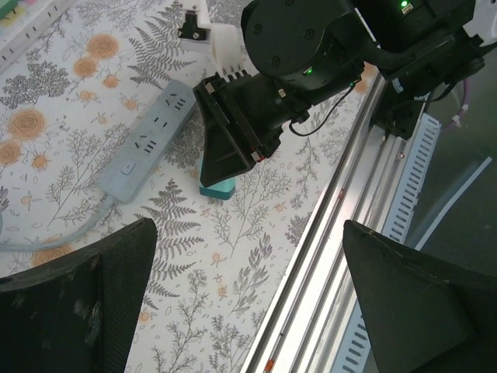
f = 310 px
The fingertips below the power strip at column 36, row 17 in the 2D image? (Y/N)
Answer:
Y.
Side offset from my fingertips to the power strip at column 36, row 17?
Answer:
Should be 11 inches to the left.
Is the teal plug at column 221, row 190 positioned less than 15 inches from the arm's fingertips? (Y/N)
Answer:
Y.
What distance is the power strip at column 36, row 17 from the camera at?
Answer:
The power strip at column 36, row 17 sits about 16 inches away.
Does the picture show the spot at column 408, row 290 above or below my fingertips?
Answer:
In the picture, the spot at column 408, row 290 is below the fingertips.
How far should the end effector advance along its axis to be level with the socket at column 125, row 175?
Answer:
About 6 inches along the axis.
